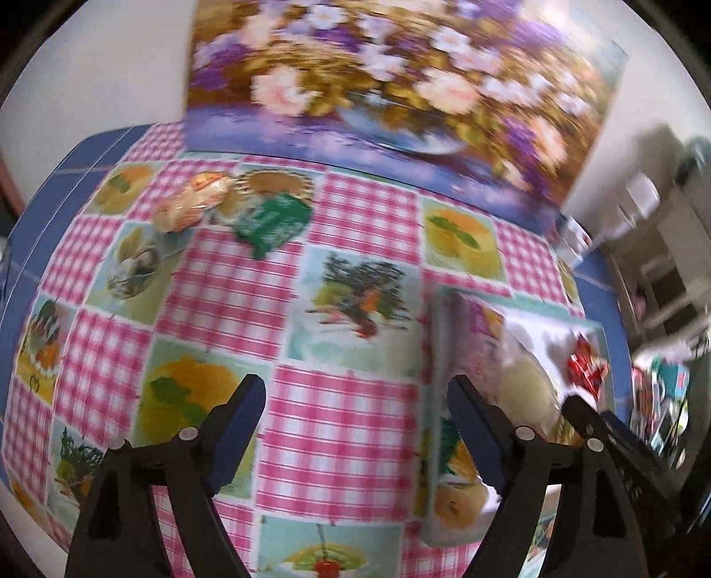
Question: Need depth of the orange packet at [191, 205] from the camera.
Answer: About 239 millimeters

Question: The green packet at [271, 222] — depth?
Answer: About 244 millimeters

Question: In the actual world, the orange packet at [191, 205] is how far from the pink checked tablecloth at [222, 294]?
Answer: About 110 millimeters

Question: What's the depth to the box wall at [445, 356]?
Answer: About 221 millimeters

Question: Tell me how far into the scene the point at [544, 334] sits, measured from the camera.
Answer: About 280 millimeters

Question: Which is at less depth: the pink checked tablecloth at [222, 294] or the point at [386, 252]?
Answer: The pink checked tablecloth at [222, 294]

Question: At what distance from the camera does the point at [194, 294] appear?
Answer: About 225 millimeters

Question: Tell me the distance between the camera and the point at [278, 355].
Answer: About 218 millimeters

